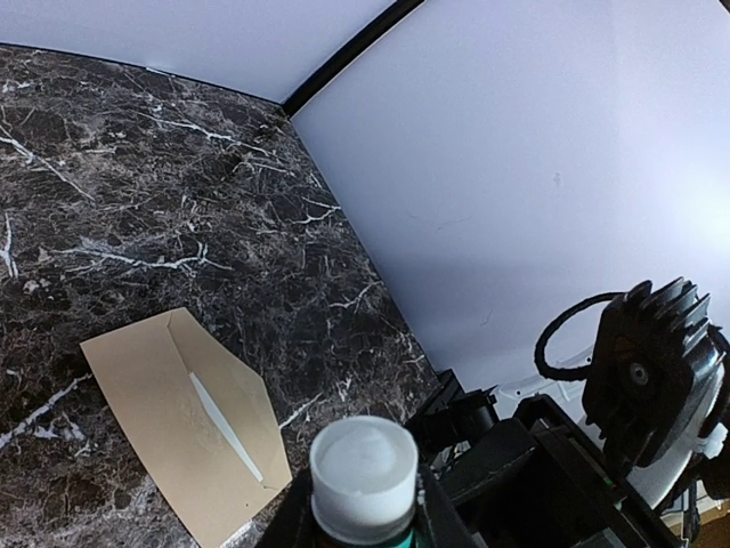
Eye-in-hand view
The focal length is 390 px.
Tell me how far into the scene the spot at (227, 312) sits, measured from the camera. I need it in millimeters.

444

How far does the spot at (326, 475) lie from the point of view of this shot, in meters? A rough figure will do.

0.07

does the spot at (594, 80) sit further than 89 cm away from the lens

No

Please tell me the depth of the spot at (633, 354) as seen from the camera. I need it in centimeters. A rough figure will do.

9

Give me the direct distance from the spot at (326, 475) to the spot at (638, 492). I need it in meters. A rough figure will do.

0.15

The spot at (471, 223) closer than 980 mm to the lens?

Yes

